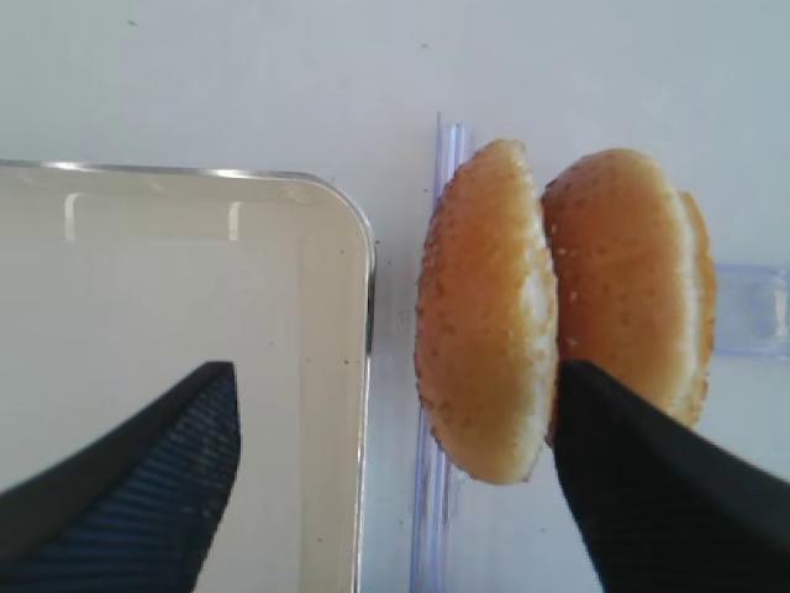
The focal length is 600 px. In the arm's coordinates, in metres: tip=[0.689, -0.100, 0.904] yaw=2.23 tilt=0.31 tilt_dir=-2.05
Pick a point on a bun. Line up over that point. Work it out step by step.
Bun: at (486, 302)
Going straight down, the gripper lands at: (409, 371)
Gap right in the image ≈ 0.018 m
Gap up in the image ≈ 0.019 m
Image right, in the arm's axes = (cos(yaw), sin(yaw)) = (cos(2.23), sin(2.23)) = (-0.612, 0.790)
Image up, in the arm's axes = (-sin(yaw), cos(yaw)) = (-0.790, -0.612)
Move = gap right × image right + gap up × image up = 0.018 × (-0.612, 0.790) + 0.019 × (-0.790, -0.612) = (-0.026, 0.003) m
Target = tip + move = (0.689, -0.100) + (-0.026, 0.003) = (0.663, -0.097) m
Distance to move = √((-0.026)² + 0.003²) = 0.026 m
Lined up to begin with (within 0.02 m)? 0.026 ≥ 0.02, so no
